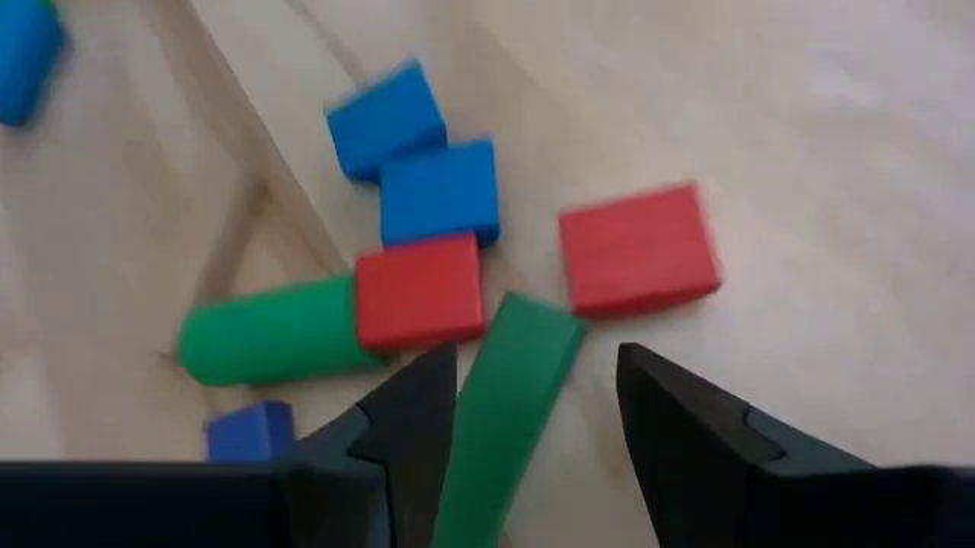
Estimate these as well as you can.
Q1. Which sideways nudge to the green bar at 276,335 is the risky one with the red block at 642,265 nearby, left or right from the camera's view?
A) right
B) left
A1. A)

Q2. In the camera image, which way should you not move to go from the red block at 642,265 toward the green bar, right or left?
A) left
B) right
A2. B)

